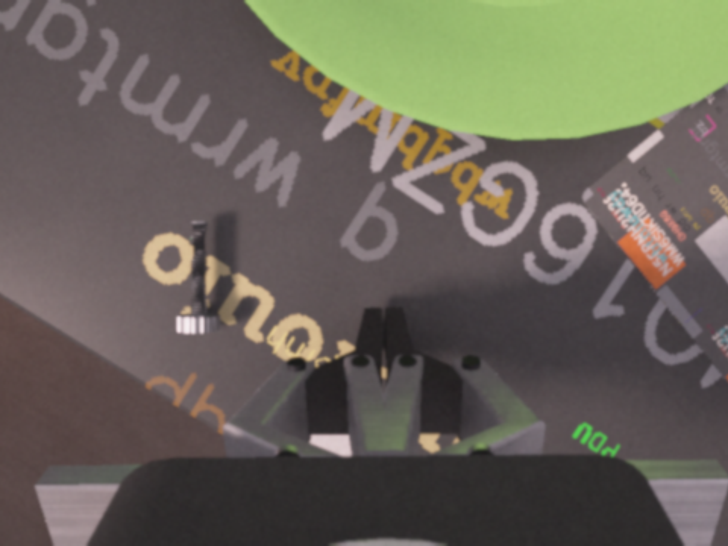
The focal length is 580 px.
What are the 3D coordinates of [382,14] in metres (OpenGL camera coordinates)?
(0.005, 0.071, -0.160)

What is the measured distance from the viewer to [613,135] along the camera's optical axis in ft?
0.564

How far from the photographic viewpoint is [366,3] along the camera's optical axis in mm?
160

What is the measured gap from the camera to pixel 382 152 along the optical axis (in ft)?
0.570

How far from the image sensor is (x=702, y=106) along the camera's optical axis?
17.0 centimetres

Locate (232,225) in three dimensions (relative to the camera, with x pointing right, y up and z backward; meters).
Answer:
(-0.039, 0.014, -0.176)

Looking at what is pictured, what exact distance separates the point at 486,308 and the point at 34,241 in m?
0.136

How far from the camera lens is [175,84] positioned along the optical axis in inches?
6.83

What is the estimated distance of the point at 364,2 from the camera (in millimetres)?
160

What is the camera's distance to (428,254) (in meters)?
0.175

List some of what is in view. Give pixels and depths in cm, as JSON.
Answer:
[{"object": "bolt", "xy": [199, 288], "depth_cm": 16.9}]

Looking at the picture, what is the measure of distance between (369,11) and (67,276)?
11.7 centimetres

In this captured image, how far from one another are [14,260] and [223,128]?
73 millimetres

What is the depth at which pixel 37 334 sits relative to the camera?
0.877 meters

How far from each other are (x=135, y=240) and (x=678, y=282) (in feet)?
0.538
